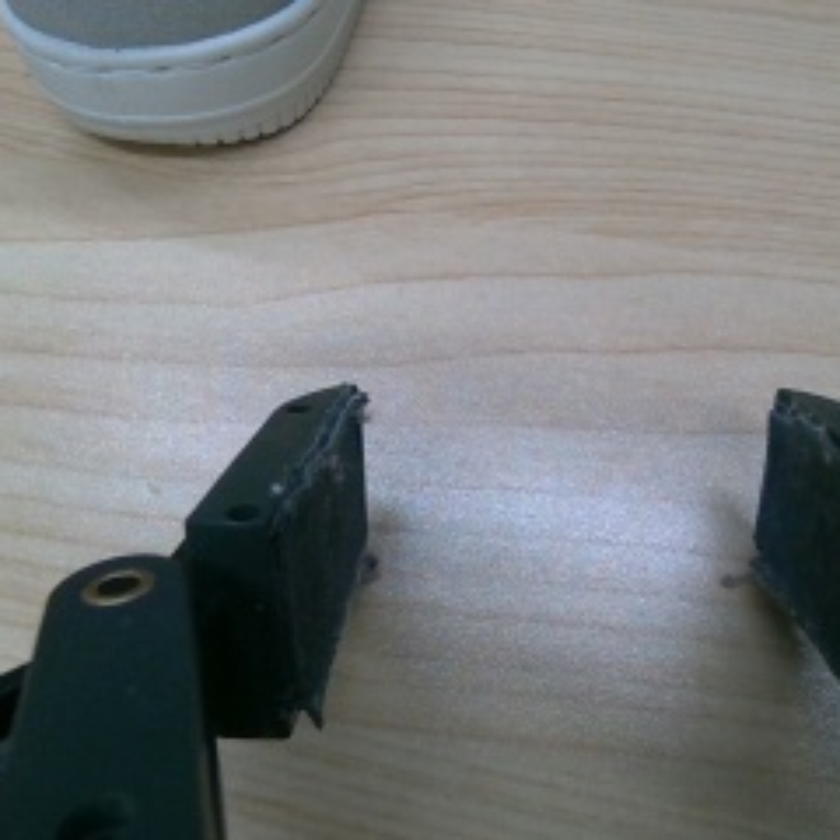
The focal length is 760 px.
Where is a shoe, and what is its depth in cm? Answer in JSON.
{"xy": [166, 71], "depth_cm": 12.7}
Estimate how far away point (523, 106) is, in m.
0.153
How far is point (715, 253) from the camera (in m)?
0.135
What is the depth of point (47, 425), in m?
0.117
